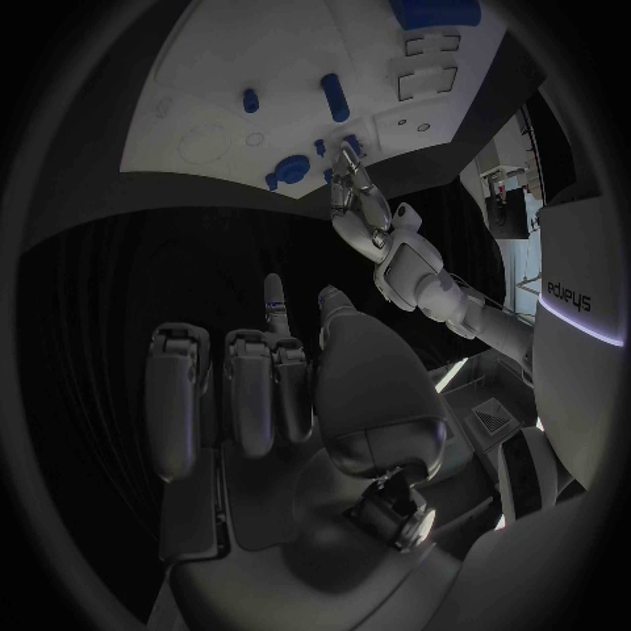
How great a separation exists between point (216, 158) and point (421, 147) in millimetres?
381

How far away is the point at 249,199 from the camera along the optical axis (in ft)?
1.148

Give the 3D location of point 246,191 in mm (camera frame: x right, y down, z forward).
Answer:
(-131, -200, 307)

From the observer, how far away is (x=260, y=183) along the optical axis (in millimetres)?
287

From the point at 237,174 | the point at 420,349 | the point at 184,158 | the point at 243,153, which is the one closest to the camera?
the point at 184,158

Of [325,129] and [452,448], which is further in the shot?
[452,448]

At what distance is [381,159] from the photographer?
30.8 cm

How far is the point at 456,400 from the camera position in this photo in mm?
1975

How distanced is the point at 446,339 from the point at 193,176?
1.517 m

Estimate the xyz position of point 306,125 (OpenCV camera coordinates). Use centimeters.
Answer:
(-0.6, -19.9, 17.9)

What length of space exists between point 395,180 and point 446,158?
0.177m

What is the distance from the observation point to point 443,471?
58.28 inches

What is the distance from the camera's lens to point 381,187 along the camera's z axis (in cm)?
50.8

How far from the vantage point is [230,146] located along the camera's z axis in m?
0.168

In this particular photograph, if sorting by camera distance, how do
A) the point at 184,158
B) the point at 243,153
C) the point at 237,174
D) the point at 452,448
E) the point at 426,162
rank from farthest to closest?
the point at 452,448
the point at 426,162
the point at 237,174
the point at 243,153
the point at 184,158

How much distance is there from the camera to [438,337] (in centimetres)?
109.3

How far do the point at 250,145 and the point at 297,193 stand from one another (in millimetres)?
232

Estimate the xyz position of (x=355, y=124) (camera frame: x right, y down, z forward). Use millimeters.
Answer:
(62, -216, 188)

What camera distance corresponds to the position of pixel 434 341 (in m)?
1.106

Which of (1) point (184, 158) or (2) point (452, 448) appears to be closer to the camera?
(1) point (184, 158)

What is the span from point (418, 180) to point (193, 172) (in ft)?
2.146

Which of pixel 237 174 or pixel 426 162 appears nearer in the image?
pixel 237 174

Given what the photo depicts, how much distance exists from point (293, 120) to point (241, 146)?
7.2cm
